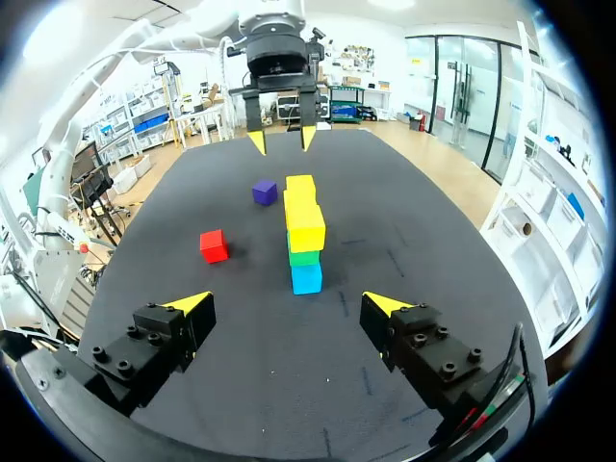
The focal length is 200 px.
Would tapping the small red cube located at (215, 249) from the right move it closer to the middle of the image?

no

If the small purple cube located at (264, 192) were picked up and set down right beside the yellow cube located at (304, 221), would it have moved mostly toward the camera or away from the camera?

toward the camera

